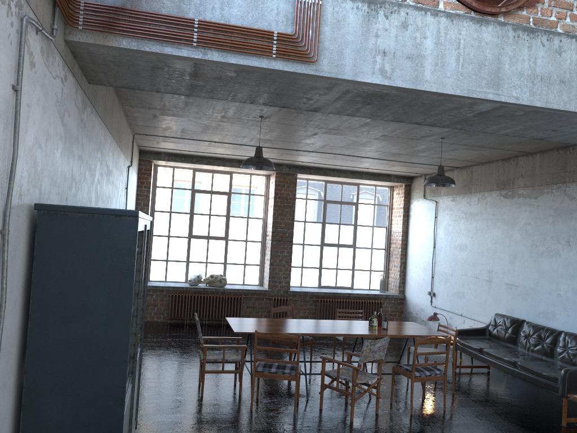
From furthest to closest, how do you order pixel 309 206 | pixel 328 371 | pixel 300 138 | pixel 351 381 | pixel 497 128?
pixel 309 206 → pixel 300 138 → pixel 328 371 → pixel 351 381 → pixel 497 128

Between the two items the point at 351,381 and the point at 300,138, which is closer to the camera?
the point at 351,381

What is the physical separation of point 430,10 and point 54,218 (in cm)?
319

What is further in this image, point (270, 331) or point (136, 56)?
point (270, 331)

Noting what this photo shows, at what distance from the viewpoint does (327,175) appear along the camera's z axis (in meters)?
12.4

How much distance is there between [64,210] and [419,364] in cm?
510

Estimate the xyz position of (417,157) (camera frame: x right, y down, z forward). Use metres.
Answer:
(2.58, -1.17, 9.96)

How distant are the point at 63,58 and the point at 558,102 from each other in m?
3.94

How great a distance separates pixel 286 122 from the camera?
755cm

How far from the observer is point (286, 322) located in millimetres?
7424

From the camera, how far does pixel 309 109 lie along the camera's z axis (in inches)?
190

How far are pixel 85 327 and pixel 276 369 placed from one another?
12.3 ft

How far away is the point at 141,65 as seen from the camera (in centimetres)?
382

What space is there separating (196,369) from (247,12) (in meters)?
5.84

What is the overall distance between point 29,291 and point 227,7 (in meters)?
2.35

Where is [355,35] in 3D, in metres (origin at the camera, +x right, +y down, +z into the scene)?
(0.52, -1.39, 3.85)

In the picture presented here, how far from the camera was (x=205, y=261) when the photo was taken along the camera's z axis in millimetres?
12567

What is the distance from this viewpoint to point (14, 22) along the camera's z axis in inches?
93.4

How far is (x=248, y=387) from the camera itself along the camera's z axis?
7094 mm

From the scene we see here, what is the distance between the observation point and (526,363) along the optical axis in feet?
23.4

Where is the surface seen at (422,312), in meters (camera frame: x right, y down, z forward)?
(3.21, 2.29, 11.98)

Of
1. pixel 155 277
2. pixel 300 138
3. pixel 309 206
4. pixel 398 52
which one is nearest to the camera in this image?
pixel 398 52

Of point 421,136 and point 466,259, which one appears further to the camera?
point 466,259
